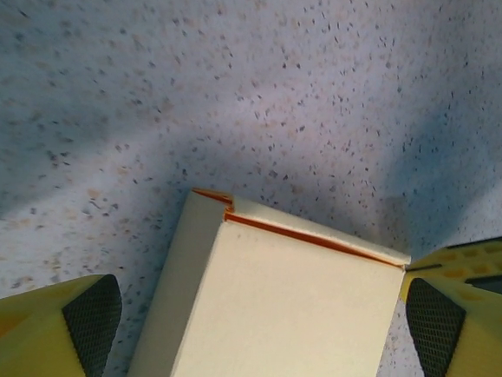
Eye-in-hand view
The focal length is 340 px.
The gap from the gripper tips to the paper box seen at column 283, row 300 is around 0.037 metres.
